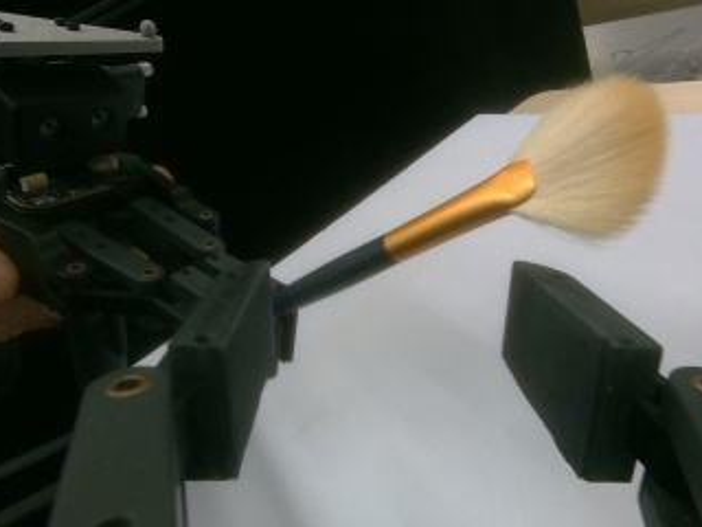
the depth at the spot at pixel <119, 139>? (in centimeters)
18.9
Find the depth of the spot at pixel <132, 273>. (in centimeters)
15.1
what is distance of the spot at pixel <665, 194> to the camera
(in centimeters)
32.1
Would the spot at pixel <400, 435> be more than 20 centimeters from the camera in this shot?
yes
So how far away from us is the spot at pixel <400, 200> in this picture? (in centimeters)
50.0
